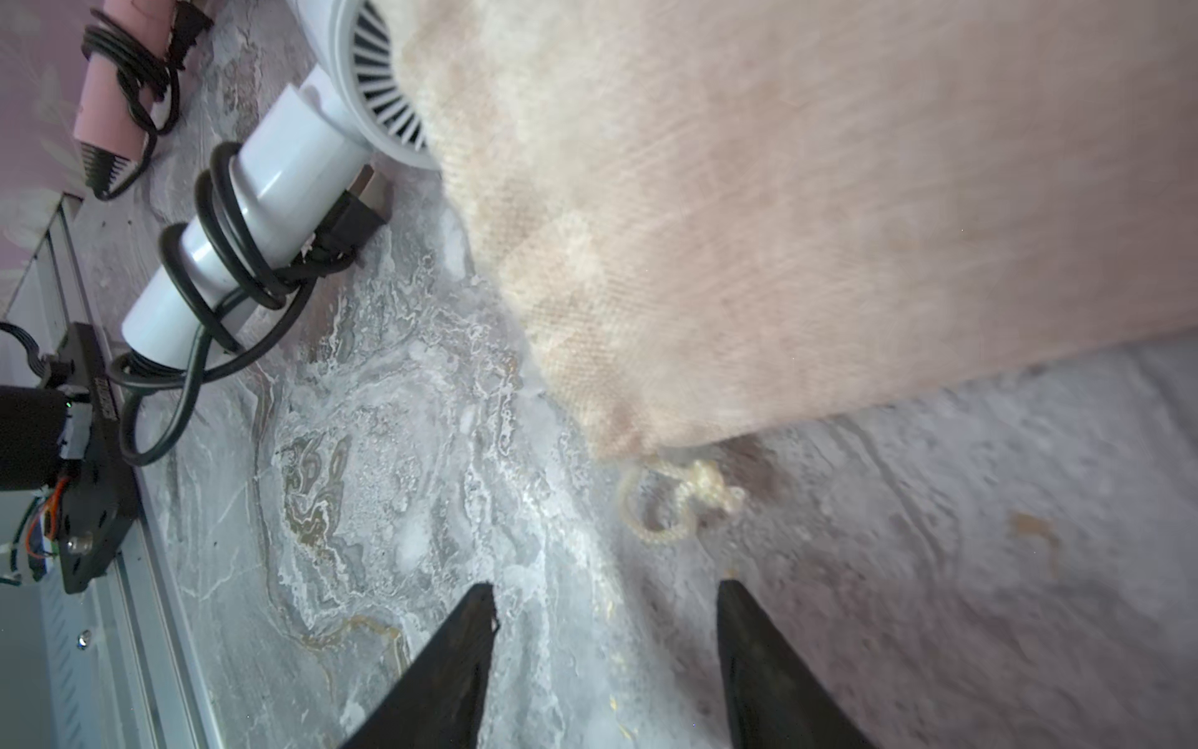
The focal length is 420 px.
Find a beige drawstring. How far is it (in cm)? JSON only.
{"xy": [701, 479], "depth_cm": 11.3}
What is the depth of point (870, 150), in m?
0.06
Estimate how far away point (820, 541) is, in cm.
10.3
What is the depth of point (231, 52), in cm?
31.1
